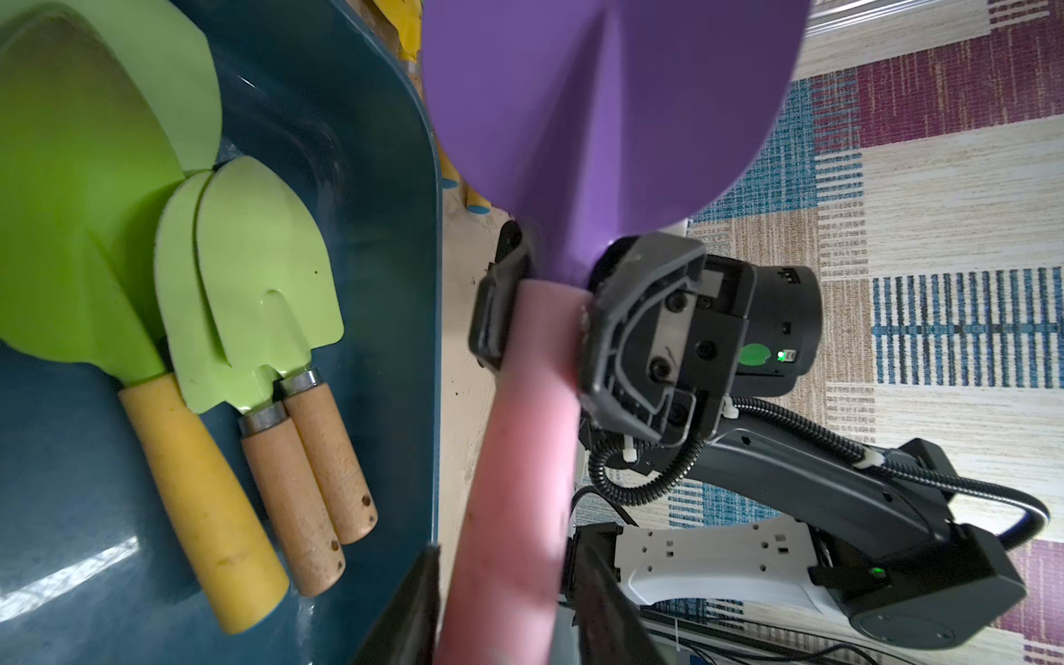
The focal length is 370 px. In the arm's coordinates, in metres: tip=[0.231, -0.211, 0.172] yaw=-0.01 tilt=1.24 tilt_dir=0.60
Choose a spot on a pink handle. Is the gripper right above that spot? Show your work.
Pink handle: at (511, 546)
Spot straight below the gripper: (209, 475)
Error right in the picture ≈ -0.020 m, ignoring height (the point only appears right of the landing spot because of the viewpoint)
Error up in the picture ≈ 0.006 m, ignoring height (the point only appears below the landing spot because of the viewpoint)
Picture right, in the arm's axes = (cos(yaw), sin(yaw)) = (cos(-0.01), sin(-0.01)) = (1.000, -0.010)
Picture up, in the arm's axes = (-sin(yaw), cos(yaw)) = (0.010, 1.000)
Move = error right × picture right + error up × picture up = -0.020 × (1.000, -0.010) + 0.006 × (0.010, 1.000) = (-0.020, 0.006) m
New position = tip + move = (0.231, -0.211) + (-0.020, 0.006) = (0.211, -0.205) m
Distance to move = √((-0.020)² + 0.006²) = 0.021 m
Lined up (within 0.02 m)? 0.021 ≥ 0.02, so no
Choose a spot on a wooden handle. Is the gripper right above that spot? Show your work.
Wooden handle: at (312, 405)
Spot straight below the gripper: (209, 475)
Error right in the picture ≈ 0.044 m
Error up in the picture ≈ 0.021 m
Picture right, in the arm's axes = (cos(yaw), sin(yaw)) = (cos(-0.01), sin(-0.01)) = (1.000, -0.010)
Picture up, in the arm's axes = (-sin(yaw), cos(yaw)) = (0.010, 1.000)
Move = error right × picture right + error up × picture up = 0.044 × (1.000, -0.010) + 0.021 × (0.010, 1.000) = (0.044, 0.021) m
New position = tip + move = (0.231, -0.211) + (0.044, 0.021) = (0.275, -0.190) m
Distance to move = √(0.044² + 0.021²) = 0.049 m
Lined up (within 0.02 m)? 0.049 ≥ 0.02, so no
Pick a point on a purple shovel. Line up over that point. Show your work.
Purple shovel: at (633, 93)
Spot straight below the gripper: (209, 475)
Error right in the picture ≈ -0.008 m, ignoring height (the point only appears right of the landing spot because of the viewpoint)
Error up in the picture ≈ 0.098 m
Picture right, in the arm's axes = (cos(yaw), sin(yaw)) = (cos(-0.01), sin(-0.01)) = (1.000, -0.010)
Picture up, in the arm's axes = (-sin(yaw), cos(yaw)) = (0.010, 1.000)
Move = error right × picture right + error up × picture up = -0.008 × (1.000, -0.010) + 0.098 × (0.010, 1.000) = (-0.007, 0.098) m
New position = tip + move = (0.231, -0.211) + (-0.007, 0.098) = (0.224, -0.113) m
Distance to move = √((-0.007)² + 0.098²) = 0.098 m
Lined up before moving (within 0.02 m)? 0.098 ≥ 0.02, so no
